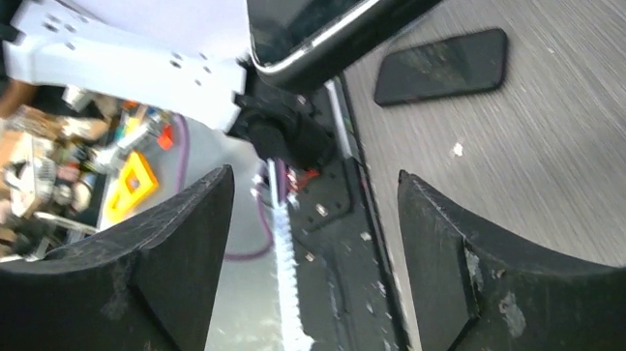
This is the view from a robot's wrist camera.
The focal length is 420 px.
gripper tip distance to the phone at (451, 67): 34 centimeters
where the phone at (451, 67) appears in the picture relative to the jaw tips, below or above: above
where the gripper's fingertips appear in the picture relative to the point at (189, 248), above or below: above
